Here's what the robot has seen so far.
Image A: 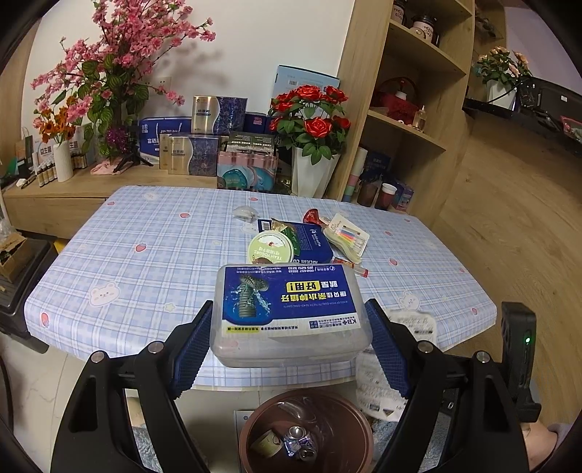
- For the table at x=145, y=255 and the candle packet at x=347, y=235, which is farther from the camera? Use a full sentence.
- Of the table at x=145, y=255 and the candle packet at x=347, y=235, the one with the larger depth is the candle packet.
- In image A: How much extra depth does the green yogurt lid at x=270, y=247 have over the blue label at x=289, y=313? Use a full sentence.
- The difference in camera distance, the green yogurt lid at x=270, y=247 minus the blue label at x=289, y=313, is 12.2 inches.
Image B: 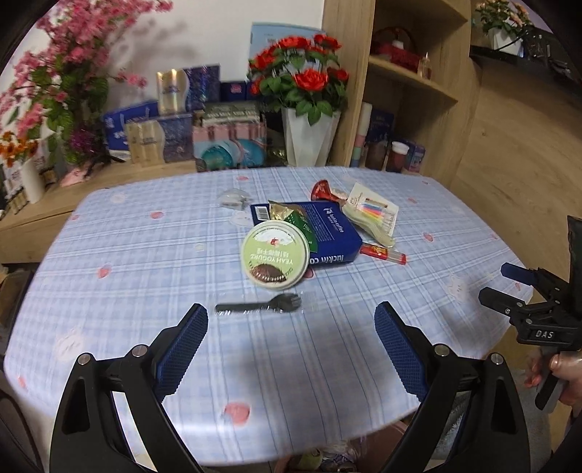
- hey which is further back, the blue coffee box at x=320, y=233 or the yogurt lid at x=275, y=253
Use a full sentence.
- From the camera's viewpoint, the farther of the blue coffee box at x=320, y=233 and the yogurt lid at x=275, y=253 is the blue coffee box.
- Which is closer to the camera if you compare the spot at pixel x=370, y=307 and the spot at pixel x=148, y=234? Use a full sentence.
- Of the spot at pixel x=370, y=307 and the spot at pixel x=148, y=234, the one in front from the camera's view is the spot at pixel x=370, y=307.
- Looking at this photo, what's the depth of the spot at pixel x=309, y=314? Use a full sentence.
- Measured from the camera, the spot at pixel x=309, y=314 is 10.4 inches away.
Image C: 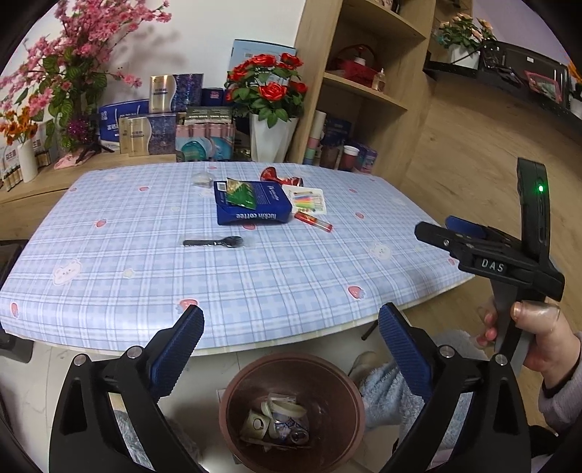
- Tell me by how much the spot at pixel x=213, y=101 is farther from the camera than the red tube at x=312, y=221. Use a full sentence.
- The spot at pixel x=213, y=101 is more remote from the camera than the red tube at x=312, y=221 by 10.7 inches.
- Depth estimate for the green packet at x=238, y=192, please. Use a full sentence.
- The scene depth at the green packet at x=238, y=192 is 16.0 inches.
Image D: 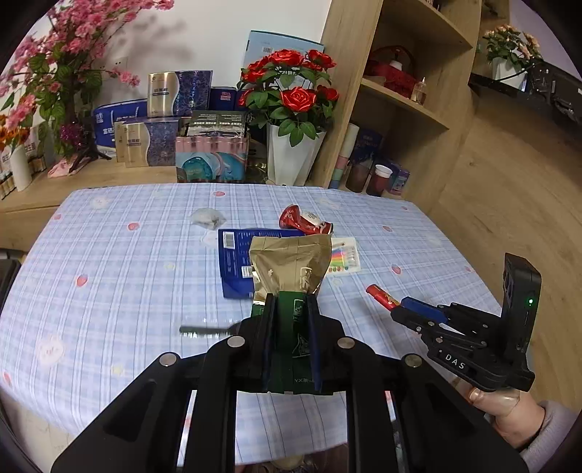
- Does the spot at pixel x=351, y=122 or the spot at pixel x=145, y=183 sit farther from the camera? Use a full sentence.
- For the spot at pixel x=351, y=122 versus the spot at pixel x=145, y=183, the deeper object is the spot at pixel x=351, y=122.
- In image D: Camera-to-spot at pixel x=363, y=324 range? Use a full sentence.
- The distance from the camera to the spot at pixel x=363, y=324 is 12.8 inches.
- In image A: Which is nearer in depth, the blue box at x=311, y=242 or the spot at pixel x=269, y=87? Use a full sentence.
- Of the spot at pixel x=269, y=87 and the blue box at x=311, y=242, the one nearer the lens is the blue box at x=311, y=242.
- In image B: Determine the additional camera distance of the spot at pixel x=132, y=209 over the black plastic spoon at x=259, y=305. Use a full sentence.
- Along the optical axis, the spot at pixel x=132, y=209 lies beyond the black plastic spoon at x=259, y=305 by 5.3 inches.
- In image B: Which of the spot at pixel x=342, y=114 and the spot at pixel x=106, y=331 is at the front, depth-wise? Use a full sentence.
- Weighing the spot at pixel x=342, y=114 against the spot at pixel x=106, y=331 for camera distance, the nearer is the spot at pixel x=106, y=331.
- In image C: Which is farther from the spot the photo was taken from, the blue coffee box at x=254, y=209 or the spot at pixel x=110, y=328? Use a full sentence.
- When the blue coffee box at x=254, y=209 and the spot at pixel x=110, y=328 are compared by camera distance, the farther is the blue coffee box at x=254, y=209.
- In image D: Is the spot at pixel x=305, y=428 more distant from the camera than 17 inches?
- no
